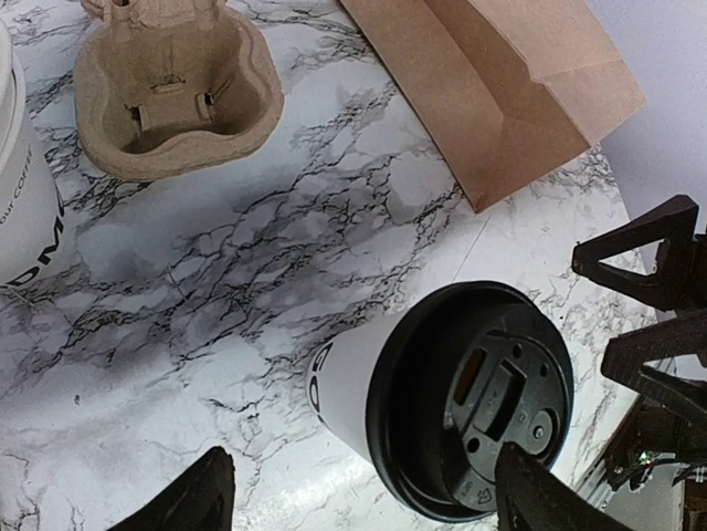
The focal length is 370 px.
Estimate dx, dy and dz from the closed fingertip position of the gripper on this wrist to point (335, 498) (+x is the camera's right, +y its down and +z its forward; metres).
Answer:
(-0.016, 0.085, 0.108)

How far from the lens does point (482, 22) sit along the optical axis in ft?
0.665

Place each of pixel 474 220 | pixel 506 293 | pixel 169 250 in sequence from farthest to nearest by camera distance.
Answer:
pixel 474 220
pixel 169 250
pixel 506 293

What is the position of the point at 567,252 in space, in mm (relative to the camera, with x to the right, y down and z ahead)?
(219, -21, 354)

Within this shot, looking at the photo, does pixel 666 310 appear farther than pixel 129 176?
Yes

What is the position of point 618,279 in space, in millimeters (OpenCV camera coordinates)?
(139, 3, 169)

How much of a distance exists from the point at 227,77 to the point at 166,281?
0.118m

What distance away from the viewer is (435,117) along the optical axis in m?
0.280

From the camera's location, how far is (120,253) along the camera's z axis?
0.575 ft

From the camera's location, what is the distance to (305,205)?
0.756ft

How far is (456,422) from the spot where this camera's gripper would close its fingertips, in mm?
29

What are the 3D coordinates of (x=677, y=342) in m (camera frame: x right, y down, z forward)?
(0.110, 0.024, 0.096)

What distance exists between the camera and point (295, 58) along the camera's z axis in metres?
0.249

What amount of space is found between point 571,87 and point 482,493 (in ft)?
0.825

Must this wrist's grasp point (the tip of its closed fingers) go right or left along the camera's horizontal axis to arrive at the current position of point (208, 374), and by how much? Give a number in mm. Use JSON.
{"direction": "left", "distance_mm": 83}

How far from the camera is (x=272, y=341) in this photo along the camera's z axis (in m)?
0.205

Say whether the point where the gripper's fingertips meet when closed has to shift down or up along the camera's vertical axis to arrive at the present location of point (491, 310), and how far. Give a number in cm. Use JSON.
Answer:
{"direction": "up", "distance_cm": 4.2}

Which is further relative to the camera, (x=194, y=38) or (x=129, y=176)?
(x=194, y=38)

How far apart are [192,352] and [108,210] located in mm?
93

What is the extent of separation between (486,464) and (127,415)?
17.3 cm

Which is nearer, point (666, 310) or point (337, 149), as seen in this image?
point (666, 310)

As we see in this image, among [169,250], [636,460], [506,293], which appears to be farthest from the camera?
[636,460]

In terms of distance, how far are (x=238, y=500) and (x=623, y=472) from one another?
44.4 cm

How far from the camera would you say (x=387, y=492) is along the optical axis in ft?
0.712

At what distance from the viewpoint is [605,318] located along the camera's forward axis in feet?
1.228

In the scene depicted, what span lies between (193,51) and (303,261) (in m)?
0.146

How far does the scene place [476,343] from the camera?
0.335ft
